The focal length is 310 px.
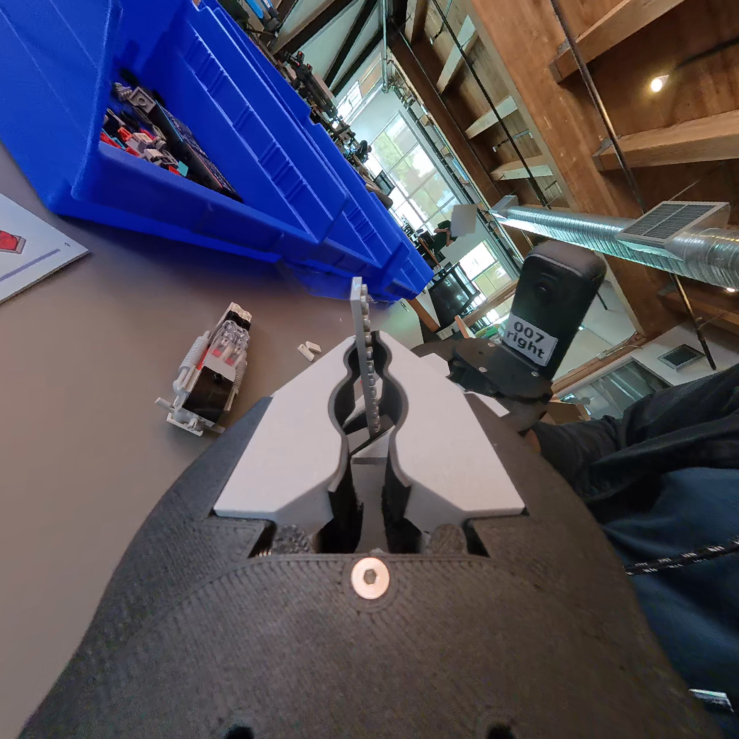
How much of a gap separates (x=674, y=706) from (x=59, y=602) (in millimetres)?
139

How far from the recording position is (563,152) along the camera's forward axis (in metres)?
4.086

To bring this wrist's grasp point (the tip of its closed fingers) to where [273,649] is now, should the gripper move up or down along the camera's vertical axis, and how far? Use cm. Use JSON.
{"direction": "down", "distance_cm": 5.5}

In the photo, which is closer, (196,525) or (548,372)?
(196,525)

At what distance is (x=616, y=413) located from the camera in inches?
187.91

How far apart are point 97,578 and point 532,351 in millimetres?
256

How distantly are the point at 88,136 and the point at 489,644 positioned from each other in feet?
0.689

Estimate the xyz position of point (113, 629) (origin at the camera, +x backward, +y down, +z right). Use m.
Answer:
(-0.048, 0.040, -0.040)

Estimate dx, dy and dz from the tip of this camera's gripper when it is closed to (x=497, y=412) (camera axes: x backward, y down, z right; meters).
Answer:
(-0.039, 0.043, 0.079)

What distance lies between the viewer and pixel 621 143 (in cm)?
359.1

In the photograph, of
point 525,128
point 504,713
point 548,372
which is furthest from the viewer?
point 525,128

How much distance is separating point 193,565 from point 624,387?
630.9 cm

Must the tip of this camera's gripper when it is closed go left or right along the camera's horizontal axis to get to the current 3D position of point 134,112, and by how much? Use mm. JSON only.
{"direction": "left", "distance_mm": 210}

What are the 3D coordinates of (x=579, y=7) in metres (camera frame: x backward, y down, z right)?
(-3.227, -3.763, 2.181)

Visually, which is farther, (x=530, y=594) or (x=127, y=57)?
(x=127, y=57)

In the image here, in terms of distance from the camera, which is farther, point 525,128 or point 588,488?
point 525,128

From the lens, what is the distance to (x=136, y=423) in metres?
0.133

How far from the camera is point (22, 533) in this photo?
0.299 ft

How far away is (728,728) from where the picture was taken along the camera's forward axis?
15.1 centimetres

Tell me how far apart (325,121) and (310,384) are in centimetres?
578.8

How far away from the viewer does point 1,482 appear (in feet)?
0.307

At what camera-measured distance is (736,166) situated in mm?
2853

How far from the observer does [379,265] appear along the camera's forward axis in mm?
502

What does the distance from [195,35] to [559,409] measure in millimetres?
1335

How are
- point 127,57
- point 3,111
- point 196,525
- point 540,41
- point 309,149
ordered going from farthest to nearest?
point 540,41 → point 127,57 → point 309,149 → point 3,111 → point 196,525

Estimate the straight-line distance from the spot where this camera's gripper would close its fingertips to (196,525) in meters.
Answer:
0.108

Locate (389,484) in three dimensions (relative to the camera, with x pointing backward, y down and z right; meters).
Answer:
(-0.078, 0.029, 0.005)
